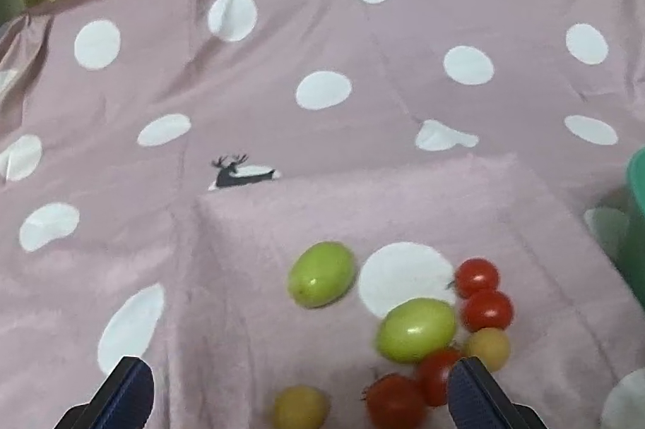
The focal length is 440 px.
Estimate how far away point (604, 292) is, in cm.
22.2
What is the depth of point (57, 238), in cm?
36.5
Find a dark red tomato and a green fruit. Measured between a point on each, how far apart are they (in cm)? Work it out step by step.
Dark red tomato: pixel (433, 371), depth ≈ 21.3 cm
Green fruit: pixel (421, 327), depth ≈ 22.8 cm
Difference across the image ≈ 2.1 cm
Depth difference = 22.8 - 21.3 = 1.5 cm
Total distance = sqrt(difference across the image^2 + depth difference^2) = sqrt(2.1^2 + 1.5^2) = 2.6 cm
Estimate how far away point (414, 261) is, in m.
0.303
